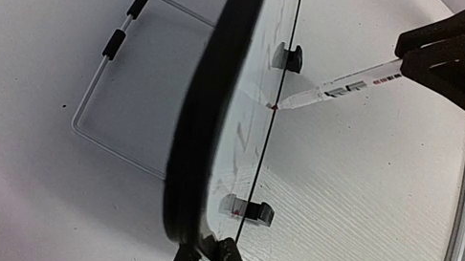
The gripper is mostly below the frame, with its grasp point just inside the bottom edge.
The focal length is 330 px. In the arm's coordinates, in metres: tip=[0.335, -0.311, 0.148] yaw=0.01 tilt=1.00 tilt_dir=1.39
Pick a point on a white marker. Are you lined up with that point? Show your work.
White marker: at (375, 76)
Spot straight below the gripper: (154, 252)
Offset right in the picture ≈ 0.101 m
Offset up in the picture ≈ 0.087 m
Picture right, in the arm's axes = (cos(yaw), sin(yaw)) = (cos(0.01), sin(0.01)) = (1.000, 0.010)
Picture up, in the arm's axes = (-sin(yaw), cos(yaw)) = (-0.010, 1.000)
Move = offset right × picture right + offset up × picture up = 0.101 × (1.000, 0.010) + 0.087 × (-0.010, 1.000) = (0.100, 0.088) m
Goal = tip + move = (0.335, -0.311) + (0.100, 0.088) = (0.435, -0.223) m
Distance to move = √(0.100² + 0.088²) = 0.133 m
Lined up (within 0.02 m)? 0.133 ≥ 0.02, so no
